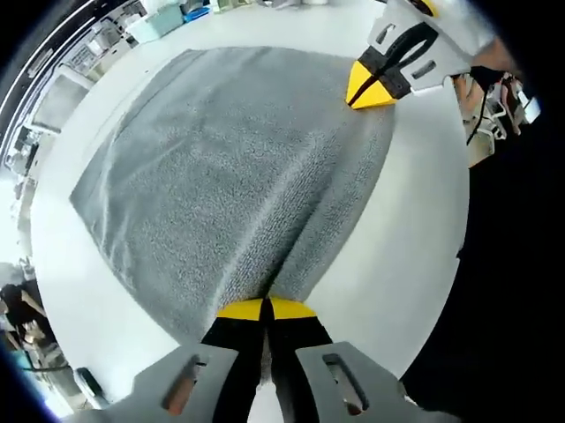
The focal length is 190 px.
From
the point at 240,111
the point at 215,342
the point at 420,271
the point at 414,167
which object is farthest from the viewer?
the point at 240,111

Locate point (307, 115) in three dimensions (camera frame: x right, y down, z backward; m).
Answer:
(0.031, -0.089, -0.150)

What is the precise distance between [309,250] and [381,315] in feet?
0.26

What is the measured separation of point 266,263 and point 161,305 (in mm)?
97

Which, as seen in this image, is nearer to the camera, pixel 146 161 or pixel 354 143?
pixel 354 143

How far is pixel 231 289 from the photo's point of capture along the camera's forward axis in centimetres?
11.4

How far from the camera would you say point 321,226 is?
0.13 m

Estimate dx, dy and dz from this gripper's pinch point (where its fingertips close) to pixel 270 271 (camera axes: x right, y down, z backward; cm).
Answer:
(0.1, -1.3, 0.5)

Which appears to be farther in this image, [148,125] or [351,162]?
[148,125]

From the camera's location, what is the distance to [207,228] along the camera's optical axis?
0.437 ft

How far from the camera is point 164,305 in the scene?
12.0 cm

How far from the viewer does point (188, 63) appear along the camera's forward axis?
21.1cm

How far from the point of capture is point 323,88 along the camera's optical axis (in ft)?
0.52

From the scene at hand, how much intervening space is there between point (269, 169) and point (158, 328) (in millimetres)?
170

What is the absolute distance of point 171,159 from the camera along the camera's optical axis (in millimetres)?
155

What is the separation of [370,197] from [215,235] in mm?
120

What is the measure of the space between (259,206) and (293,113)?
94 mm

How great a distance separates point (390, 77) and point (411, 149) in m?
0.07

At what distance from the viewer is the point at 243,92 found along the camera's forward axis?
6.59 inches

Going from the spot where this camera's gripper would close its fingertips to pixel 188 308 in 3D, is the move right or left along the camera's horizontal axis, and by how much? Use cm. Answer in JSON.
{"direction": "left", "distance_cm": 6.1}

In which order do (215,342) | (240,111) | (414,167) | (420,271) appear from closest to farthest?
(215,342) → (420,271) → (414,167) → (240,111)

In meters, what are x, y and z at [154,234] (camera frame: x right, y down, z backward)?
(-0.103, 0.018, -0.137)

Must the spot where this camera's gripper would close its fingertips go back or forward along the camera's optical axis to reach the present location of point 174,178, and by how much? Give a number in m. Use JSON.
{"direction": "forward", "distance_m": 0.025}

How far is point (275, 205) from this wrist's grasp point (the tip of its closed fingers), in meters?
0.06

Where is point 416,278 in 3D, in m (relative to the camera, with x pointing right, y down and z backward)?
(0.114, 0.051, -0.110)

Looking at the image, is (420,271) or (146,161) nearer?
(420,271)

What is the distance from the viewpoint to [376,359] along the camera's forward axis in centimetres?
9.8
